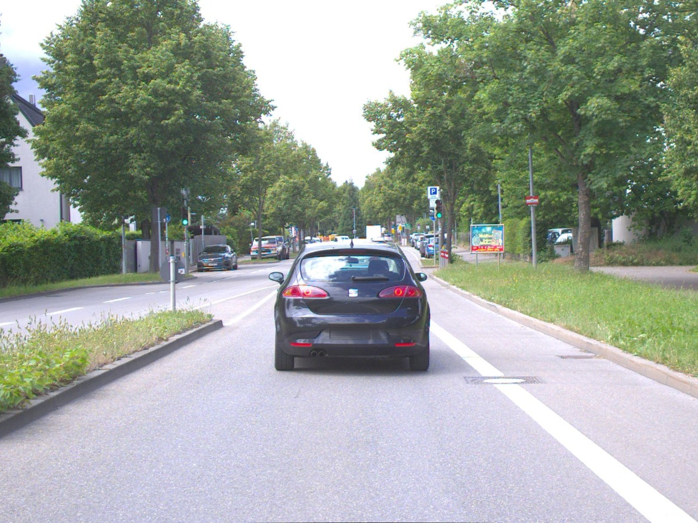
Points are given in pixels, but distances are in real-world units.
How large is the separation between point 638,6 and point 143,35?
76.8 feet

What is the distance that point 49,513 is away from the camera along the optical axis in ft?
27.5

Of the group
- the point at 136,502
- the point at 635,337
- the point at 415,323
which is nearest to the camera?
the point at 136,502

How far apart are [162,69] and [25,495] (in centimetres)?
4882

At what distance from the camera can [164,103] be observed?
55.9 m

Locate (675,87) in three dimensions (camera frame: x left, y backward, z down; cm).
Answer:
(-926, -4225, -490)

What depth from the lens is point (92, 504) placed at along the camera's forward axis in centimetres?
854

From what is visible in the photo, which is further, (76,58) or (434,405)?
(76,58)

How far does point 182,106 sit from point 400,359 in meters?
41.4

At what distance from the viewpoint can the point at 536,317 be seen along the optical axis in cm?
2619

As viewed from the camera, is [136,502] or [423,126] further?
[423,126]

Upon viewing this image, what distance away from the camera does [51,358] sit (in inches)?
512

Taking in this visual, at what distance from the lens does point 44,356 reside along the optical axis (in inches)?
515

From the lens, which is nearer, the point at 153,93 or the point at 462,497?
the point at 462,497

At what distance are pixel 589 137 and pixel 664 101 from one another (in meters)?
3.78

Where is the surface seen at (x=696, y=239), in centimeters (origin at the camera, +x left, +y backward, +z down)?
(-1493, -6417, -92)

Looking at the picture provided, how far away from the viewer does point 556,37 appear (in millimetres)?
44274

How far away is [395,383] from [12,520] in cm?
796

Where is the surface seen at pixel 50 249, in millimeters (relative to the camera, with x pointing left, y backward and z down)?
(13139, -65953, -497)

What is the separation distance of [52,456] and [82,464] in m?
0.45

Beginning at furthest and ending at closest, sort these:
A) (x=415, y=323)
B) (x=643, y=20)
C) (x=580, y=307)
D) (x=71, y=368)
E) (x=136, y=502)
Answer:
(x=643, y=20)
(x=580, y=307)
(x=415, y=323)
(x=71, y=368)
(x=136, y=502)

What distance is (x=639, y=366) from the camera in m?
17.1

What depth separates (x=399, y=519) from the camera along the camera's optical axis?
8225mm
